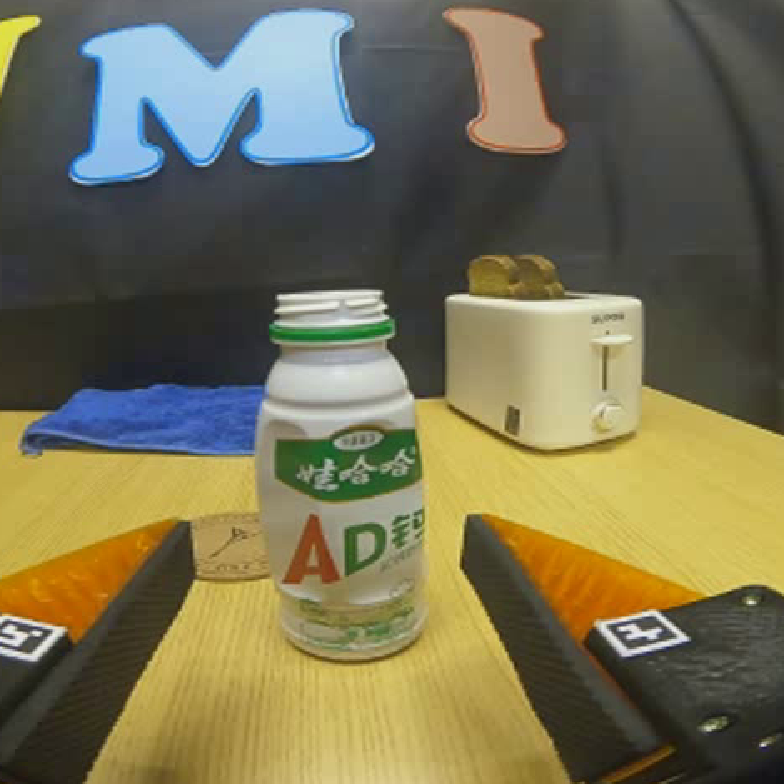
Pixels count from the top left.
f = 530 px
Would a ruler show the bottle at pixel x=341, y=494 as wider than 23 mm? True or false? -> true
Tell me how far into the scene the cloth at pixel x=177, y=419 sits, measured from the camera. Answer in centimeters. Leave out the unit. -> 50.0
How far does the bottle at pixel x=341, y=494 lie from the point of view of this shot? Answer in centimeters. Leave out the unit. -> 16.4
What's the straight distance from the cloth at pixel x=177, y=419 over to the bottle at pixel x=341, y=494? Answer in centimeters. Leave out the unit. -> 37.0
